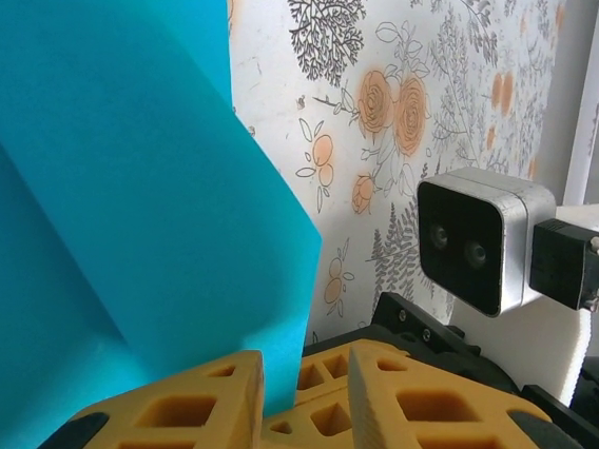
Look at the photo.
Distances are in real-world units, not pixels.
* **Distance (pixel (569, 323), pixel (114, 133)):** 14.2 centimeters.
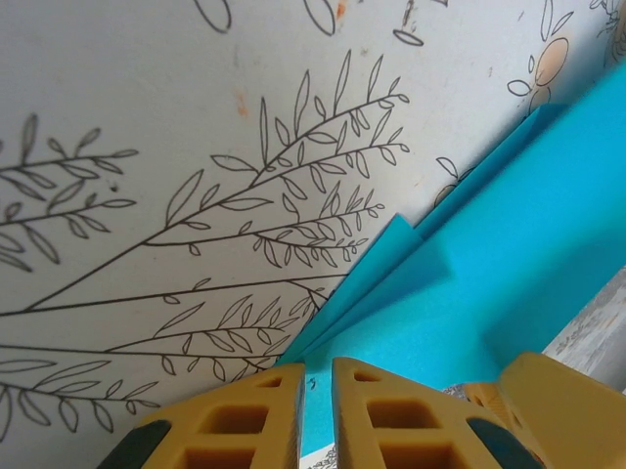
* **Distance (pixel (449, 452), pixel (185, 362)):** 4.7 centimeters.
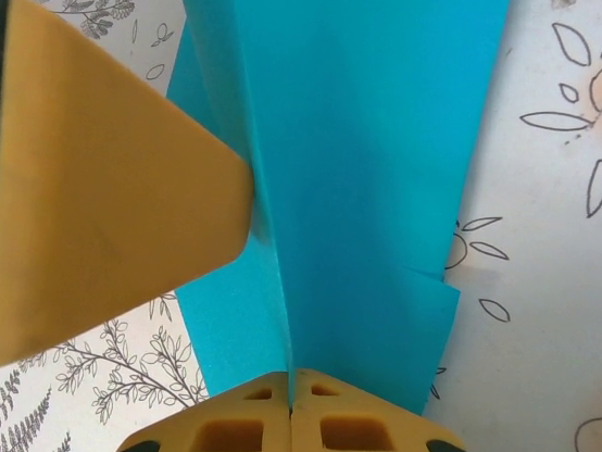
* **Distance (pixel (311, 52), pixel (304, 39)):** 0.3 centimeters.
